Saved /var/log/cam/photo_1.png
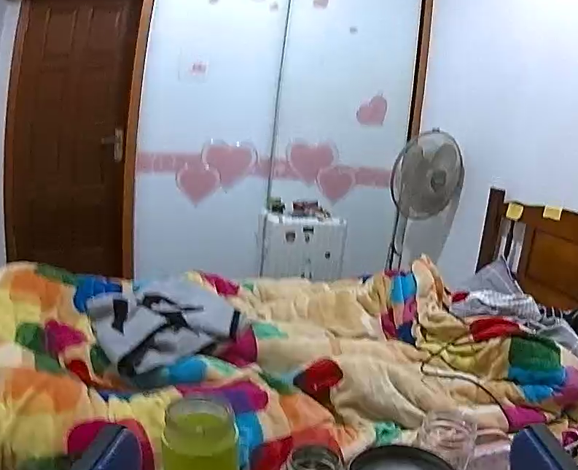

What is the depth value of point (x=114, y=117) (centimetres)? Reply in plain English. About 260cm.
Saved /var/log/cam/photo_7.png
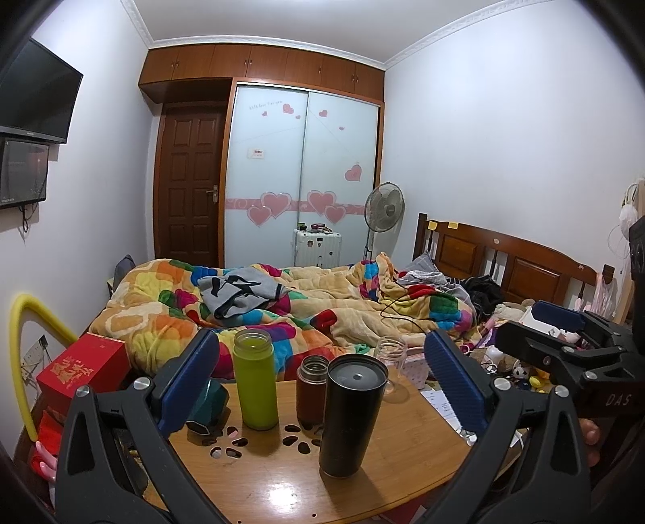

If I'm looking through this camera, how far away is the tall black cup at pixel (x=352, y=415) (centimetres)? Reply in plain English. 22cm or so.
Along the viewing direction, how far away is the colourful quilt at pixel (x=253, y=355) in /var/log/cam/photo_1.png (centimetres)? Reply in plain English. Around 93cm.
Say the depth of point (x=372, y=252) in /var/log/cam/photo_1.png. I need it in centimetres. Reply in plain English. Point (x=372, y=252) in /var/log/cam/photo_1.png sits about 255cm away.
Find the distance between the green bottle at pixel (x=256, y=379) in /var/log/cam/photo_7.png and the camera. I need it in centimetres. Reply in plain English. Around 32cm.
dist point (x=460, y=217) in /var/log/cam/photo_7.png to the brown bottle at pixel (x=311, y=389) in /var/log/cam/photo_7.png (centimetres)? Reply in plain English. About 154cm apart.
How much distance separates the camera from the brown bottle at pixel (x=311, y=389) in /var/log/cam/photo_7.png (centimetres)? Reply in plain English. I'd estimate 35cm.
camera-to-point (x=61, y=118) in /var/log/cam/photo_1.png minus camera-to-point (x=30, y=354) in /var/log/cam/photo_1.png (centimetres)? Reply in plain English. By about 176cm.
